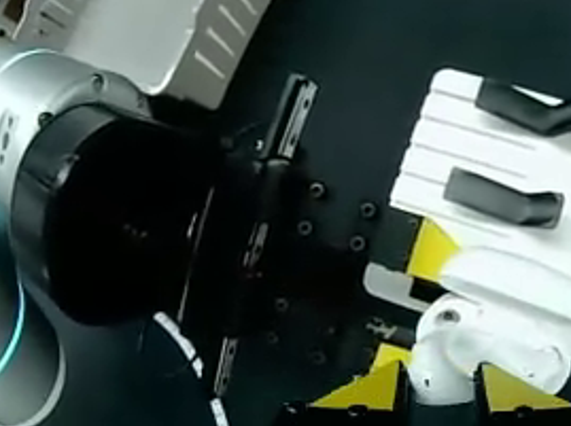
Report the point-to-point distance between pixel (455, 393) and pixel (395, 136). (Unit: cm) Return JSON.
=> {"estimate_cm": 21.1}
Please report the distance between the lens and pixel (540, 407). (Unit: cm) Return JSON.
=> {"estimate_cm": 7.7}
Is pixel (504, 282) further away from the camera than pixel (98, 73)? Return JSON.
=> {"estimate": false}
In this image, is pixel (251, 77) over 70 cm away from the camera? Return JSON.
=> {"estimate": false}
